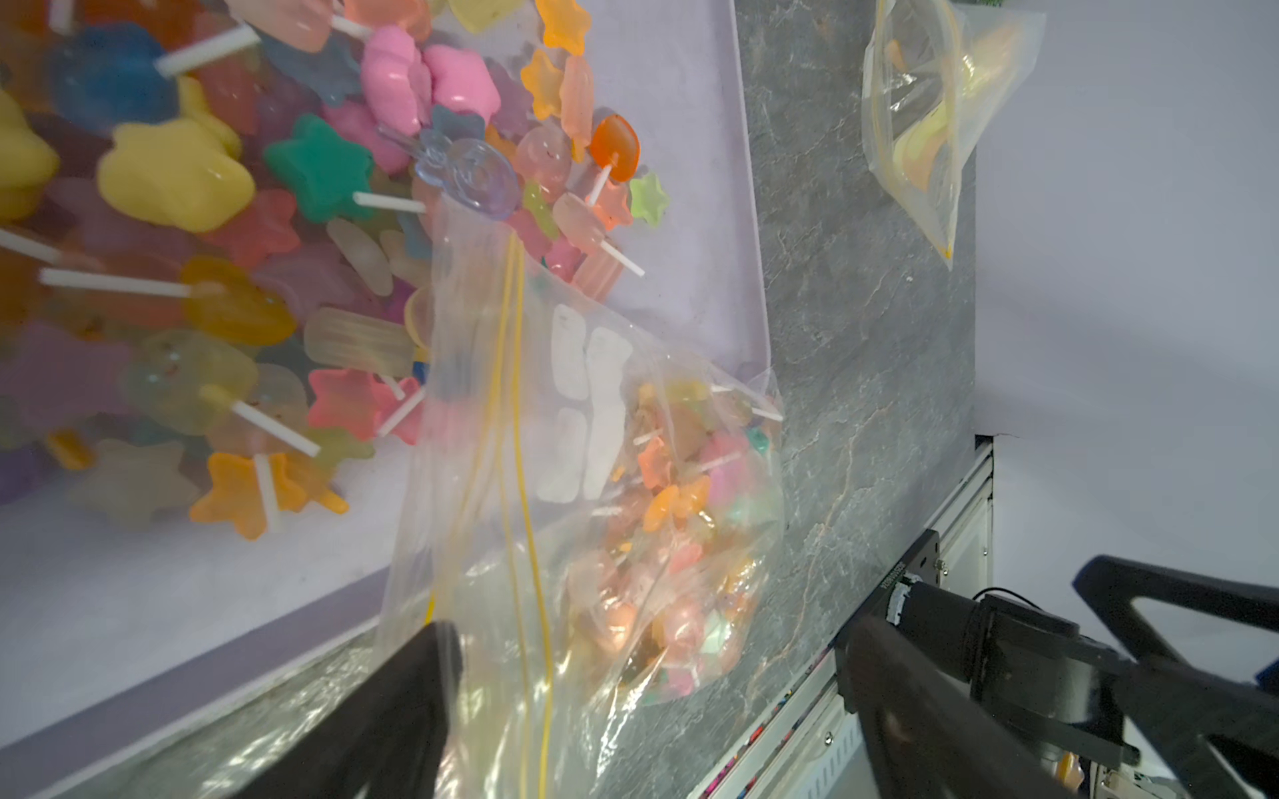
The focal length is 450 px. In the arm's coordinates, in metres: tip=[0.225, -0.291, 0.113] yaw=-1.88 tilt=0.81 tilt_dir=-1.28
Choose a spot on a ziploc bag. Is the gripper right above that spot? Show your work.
Ziploc bag: pixel (593, 520)
Going straight down, the gripper lands at: (481, 531)
Offset right in the image ~ 0.040 m
Offset up in the image ~ -0.002 m
Image right, in the arm's axes = (cos(yaw), sin(yaw)) = (cos(-1.88), sin(-1.88)) = (-0.304, -0.953)
Image up, in the arm's axes = (-sin(yaw), cos(yaw)) = (0.953, -0.304)
Move = offset right * image right + offset up * image up = 0.040 * (-0.304, -0.953) + (-0.002) * (0.953, -0.304) = (-0.014, -0.038) m
Goal = tip + move = (0.225, -0.291) + (-0.014, -0.038) = (0.211, -0.329) m
Distance to move = sqrt((-0.014)**2 + (-0.038)**2) = 0.040 m
Lined up (within 0.02 m)? 0.040 >= 0.02, so no
